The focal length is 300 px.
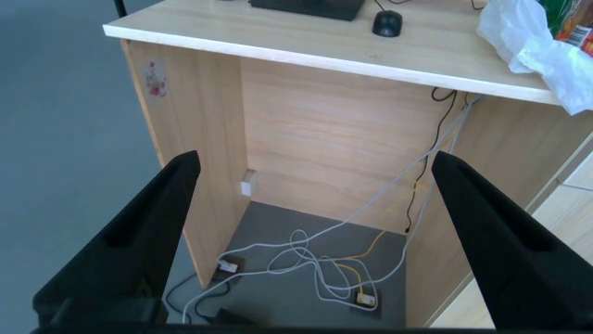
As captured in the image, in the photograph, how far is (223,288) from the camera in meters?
1.12

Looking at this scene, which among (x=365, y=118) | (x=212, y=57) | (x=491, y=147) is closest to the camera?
(x=491, y=147)

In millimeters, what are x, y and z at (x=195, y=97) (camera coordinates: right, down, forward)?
(-256, -187, 764)

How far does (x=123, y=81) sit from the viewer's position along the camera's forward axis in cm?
206.7

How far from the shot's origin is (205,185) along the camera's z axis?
0.92 meters

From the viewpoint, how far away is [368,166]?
1.11 meters

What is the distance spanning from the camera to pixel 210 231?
104.6 centimetres

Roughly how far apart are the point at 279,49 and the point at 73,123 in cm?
185.1

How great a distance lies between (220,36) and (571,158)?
0.58m

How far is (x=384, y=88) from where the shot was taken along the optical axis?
2.982 feet

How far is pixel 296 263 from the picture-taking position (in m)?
1.19

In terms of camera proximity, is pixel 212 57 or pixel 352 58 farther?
pixel 212 57

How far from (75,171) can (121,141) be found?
0.27 meters

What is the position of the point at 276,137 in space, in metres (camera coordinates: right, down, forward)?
(-0.077, -0.126, 1.117)

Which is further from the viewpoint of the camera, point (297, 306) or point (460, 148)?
point (297, 306)

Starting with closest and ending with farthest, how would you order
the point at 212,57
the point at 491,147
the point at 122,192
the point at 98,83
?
the point at 491,147, the point at 212,57, the point at 122,192, the point at 98,83

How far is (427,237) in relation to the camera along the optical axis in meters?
1.00

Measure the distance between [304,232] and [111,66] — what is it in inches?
76.23

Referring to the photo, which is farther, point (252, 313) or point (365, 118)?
point (252, 313)

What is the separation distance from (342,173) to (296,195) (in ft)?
0.80

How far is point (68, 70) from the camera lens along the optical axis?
2140 mm

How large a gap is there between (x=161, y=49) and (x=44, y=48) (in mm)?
2520

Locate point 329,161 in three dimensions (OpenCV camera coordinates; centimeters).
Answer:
(11.9, -3.8, 113.6)
